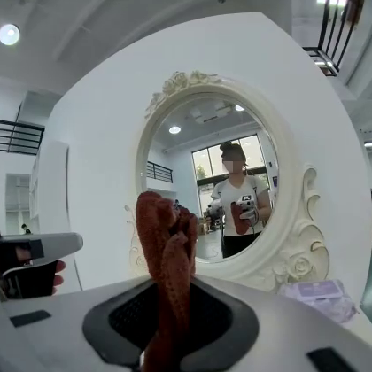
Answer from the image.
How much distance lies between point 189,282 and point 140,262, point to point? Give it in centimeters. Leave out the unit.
45.1
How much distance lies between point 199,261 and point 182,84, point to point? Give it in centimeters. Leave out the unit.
58.9
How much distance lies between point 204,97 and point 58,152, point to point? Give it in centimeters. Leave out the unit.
122.3
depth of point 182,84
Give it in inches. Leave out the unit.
16.5
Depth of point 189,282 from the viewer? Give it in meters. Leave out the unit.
0.079
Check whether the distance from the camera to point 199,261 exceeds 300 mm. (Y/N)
Y
